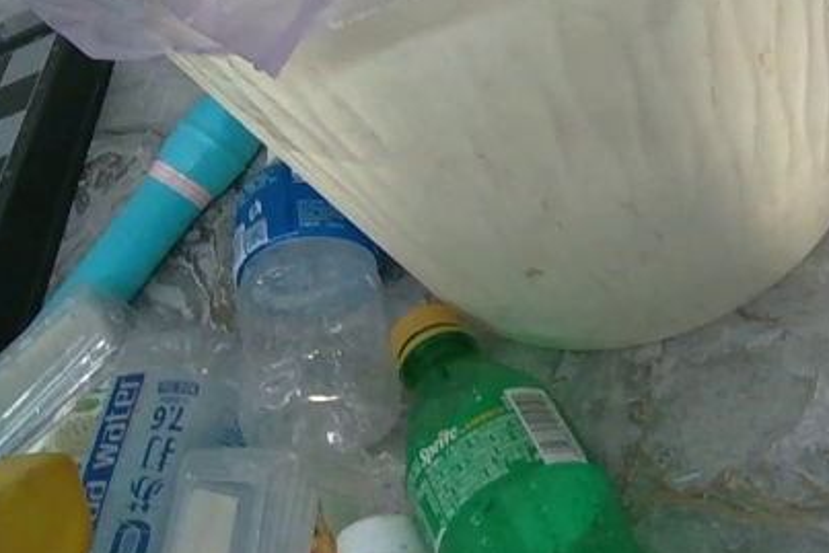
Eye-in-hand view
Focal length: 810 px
Q: Trimming a strip off just one side edge, which side, right or left, would you crop to cut out the green bottle at (535, 514) but keep the blue-labelled bottle at (299, 288)?
A: Right.
Q: Which side of the blue-labelled bottle at (299, 288) is its near side to the gripper, right or left, as the camera sees it?
A: Right.
Q: Does the green bottle at (535, 514) miss out on being the more distant of it and the teal wand at (165, 206) from the lens?
A: Yes.
Q: To drag a cursor across this photo from the teal wand at (165, 206) to the green bottle at (535, 514), which way would you move the mouse, right or left?
A: Right.
